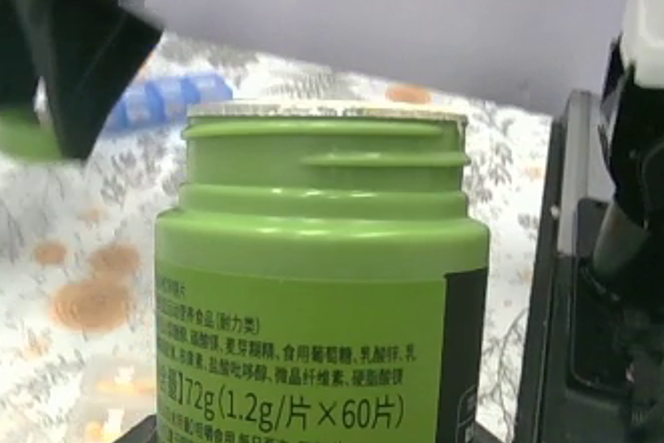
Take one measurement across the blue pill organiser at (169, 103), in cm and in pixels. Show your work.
True span ≈ 3.8 cm
Edge pixels: (162, 77), (170, 125)
Span in pixels = √((170 − 162)² + (125 − 77)²) = 49 px
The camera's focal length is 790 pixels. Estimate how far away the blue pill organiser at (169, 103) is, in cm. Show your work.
Depth = focal length × true span ÷ span in pixels = 790 × 3.8 ÷ 49 = 61.3 cm
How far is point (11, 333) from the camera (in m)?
0.408
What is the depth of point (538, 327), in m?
0.458
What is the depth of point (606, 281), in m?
0.470
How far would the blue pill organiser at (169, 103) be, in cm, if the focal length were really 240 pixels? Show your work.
Depth = focal length × true span ÷ span in pixels = 240 × 3.8 ÷ 49 = 18.6 cm
